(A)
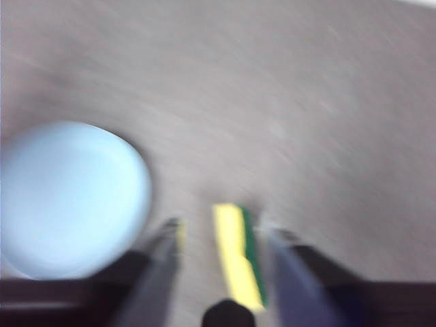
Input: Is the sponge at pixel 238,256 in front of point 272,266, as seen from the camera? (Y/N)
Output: N
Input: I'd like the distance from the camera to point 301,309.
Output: 3.4 in
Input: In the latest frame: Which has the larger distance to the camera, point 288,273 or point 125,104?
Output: point 125,104
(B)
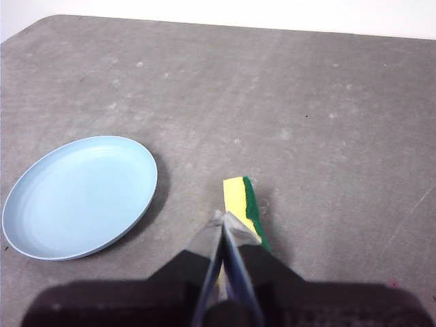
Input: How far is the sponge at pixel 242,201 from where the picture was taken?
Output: 12.8 in
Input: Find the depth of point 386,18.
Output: 24.3 in
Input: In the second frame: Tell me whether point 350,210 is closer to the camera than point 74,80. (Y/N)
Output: Y
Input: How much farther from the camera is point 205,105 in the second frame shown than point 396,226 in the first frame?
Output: 6.1 in
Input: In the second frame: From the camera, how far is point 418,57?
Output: 22.8 in
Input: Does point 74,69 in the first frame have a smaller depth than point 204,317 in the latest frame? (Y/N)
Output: N
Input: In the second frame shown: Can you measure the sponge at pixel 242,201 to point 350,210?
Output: 5.7 in
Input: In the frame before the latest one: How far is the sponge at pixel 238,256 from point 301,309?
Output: 9.1 in
